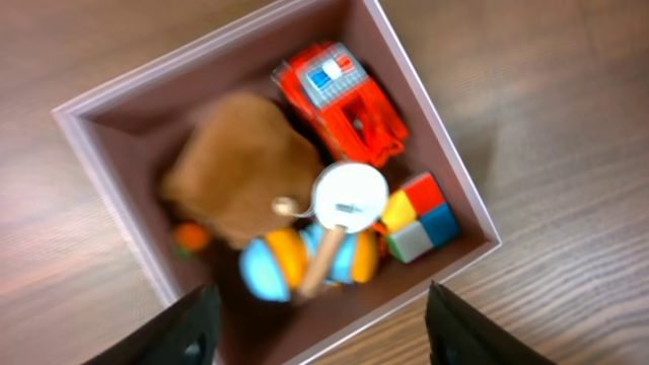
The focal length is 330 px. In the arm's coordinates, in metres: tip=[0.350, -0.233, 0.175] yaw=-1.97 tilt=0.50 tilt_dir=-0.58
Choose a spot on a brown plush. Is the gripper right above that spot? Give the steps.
Brown plush: pixel (246, 163)
Where the gripper would land: (304, 236)
Offset right in the picture ≈ -0.036 m
Offset up in the picture ≈ 0.049 m
Picture right, in the arm's axes = (cos(yaw), sin(yaw)) = (cos(-1.97), sin(-1.97)) = (-0.389, -0.921)
Picture up, in the arm's axes = (-sin(yaw), cos(yaw)) = (0.921, -0.389)
Move = offset right · picture right + offset up · picture up = -0.036 · (-0.389, -0.921) + 0.049 · (0.921, -0.389) = (0.059, 0.014) m
New position = tip + move = (0.350, -0.233) + (0.059, 0.014) = (0.409, -0.219) m
Distance to move = √(0.059² + 0.014²) = 0.061 m
Lined up (within 0.02 m)? 0.061 ≥ 0.02, so no
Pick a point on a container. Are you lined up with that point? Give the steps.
Container: pixel (125, 122)
Where the gripper would land: (304, 236)
Offset right in the picture ≈ -0.122 m
Offset up in the picture ≈ 0.079 m
Picture right, in the arm's axes = (cos(yaw), sin(yaw)) = (cos(-1.97), sin(-1.97)) = (-0.389, -0.921)
Picture up, in the arm's axes = (-sin(yaw), cos(yaw)) = (0.921, -0.389)
Move = offset right · picture right + offset up · picture up = -0.122 · (-0.389, -0.921) + 0.079 · (0.921, -0.389) = (0.120, 0.082) m
New position = tip + move = (0.350, -0.233) + (0.120, 0.082) = (0.470, -0.151) m
Distance to move = √(0.120² + 0.082²) = 0.145 m
Lined up (within 0.02 m)? 0.145 ≥ 0.02, so no
